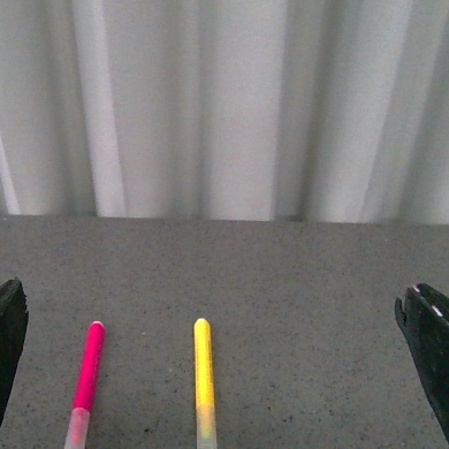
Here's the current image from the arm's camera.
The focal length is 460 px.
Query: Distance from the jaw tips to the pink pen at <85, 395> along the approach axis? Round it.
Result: Around 17 cm.
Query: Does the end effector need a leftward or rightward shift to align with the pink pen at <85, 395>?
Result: Left.
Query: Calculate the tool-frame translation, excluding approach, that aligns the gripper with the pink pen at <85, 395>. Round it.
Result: Left by 8 cm, down by 27 cm.
